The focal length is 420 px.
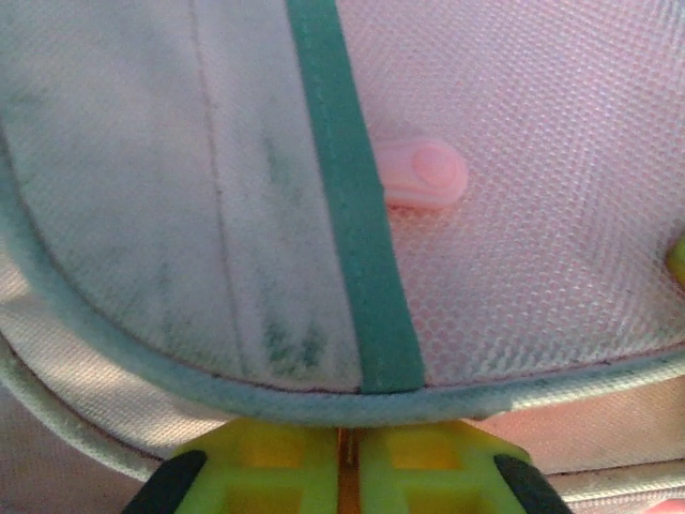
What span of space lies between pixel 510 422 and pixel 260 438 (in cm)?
5.4

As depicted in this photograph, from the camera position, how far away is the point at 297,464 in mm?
62

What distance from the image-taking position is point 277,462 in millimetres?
64

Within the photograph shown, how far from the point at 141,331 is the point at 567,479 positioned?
101 mm

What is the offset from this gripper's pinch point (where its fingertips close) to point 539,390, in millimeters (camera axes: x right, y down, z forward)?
(32, -12, -23)

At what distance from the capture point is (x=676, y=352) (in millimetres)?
76

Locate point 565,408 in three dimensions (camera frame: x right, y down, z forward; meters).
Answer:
(0.048, 0.033, 0.089)

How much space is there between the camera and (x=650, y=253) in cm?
8.6

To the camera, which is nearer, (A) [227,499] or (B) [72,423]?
(A) [227,499]

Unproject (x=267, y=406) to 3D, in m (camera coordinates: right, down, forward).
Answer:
(-0.012, 0.024, 0.067)

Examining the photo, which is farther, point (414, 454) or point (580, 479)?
point (580, 479)

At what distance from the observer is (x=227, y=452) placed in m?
0.064

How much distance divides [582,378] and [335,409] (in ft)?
0.143

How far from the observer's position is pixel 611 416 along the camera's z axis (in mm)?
92

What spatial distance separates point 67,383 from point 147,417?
0.058ft

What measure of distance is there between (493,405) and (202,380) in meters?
0.048

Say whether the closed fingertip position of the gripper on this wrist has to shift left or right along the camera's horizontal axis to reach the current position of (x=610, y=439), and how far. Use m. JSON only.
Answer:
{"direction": "right", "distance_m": 0.061}

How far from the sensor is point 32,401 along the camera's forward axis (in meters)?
0.086

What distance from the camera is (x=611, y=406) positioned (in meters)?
0.091

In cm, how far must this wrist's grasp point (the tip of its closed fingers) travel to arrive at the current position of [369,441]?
2.7

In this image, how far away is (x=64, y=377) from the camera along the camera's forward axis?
0.085 metres

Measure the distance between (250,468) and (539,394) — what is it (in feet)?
0.158

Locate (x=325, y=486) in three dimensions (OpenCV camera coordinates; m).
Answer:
(-0.002, 0.031, 0.056)
